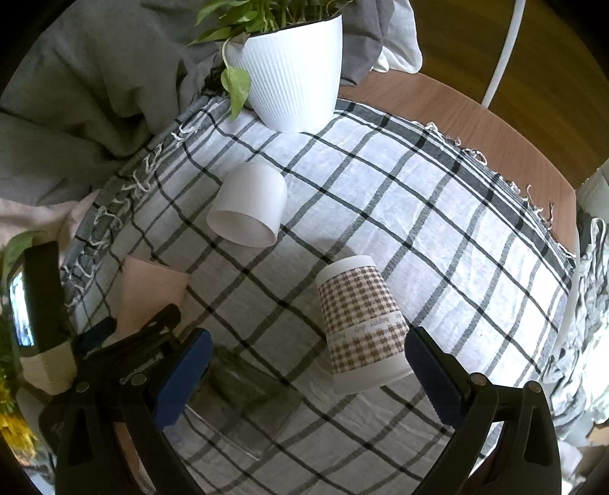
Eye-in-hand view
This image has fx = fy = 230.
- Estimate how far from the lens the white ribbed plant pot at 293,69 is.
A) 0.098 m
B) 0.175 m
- B) 0.175 m
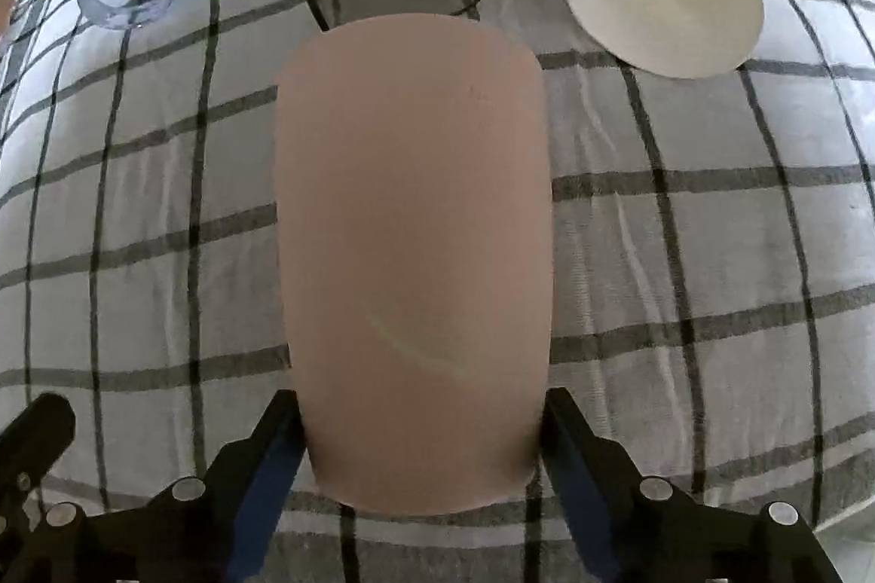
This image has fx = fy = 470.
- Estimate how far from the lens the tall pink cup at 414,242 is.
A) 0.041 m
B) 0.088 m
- B) 0.088 m
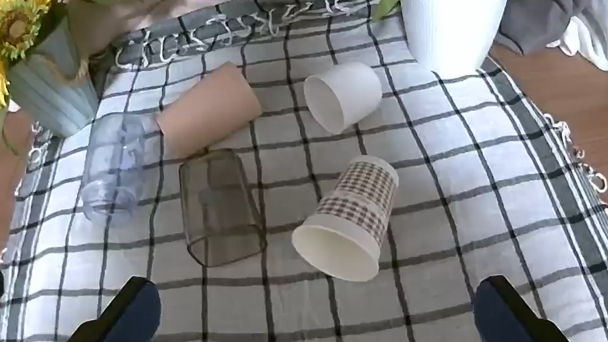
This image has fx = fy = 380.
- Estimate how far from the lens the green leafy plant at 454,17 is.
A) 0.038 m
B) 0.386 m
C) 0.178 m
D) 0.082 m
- B) 0.386 m
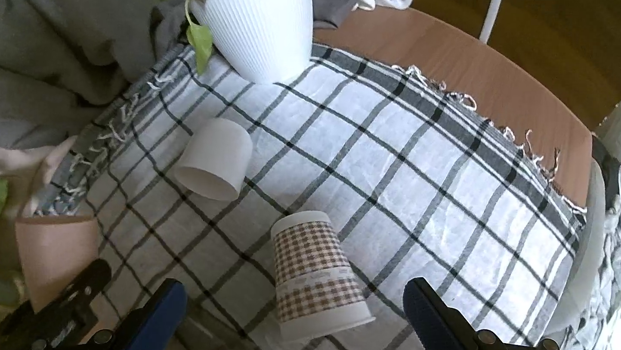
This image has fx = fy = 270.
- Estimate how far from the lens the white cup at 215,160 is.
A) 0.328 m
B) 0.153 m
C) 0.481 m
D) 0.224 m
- D) 0.224 m
